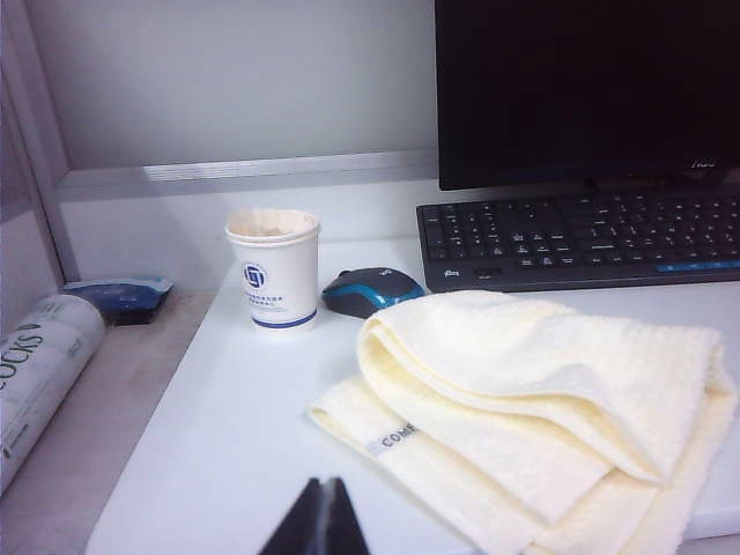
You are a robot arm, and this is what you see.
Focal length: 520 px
measured depth of the paper cup located at <275, 268>: 397 mm.
the paper cup located at <275, 268> breadth: 59 mm.
point-to-point distance the black keyboard located at <585, 236>–the tabletop located at <219, 439>: 396 mm.
camera-to-black keyboard located at <585, 236> distance: 532 mm.
the blue mouse located at <370, 290> z distance from camera: 447 mm.
